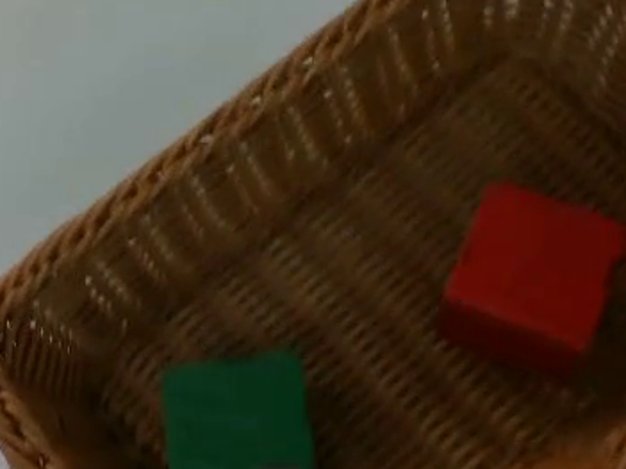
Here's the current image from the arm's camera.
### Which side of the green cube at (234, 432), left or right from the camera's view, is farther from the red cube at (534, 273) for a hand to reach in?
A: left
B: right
A

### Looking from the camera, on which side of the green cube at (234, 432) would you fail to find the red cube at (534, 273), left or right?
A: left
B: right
A

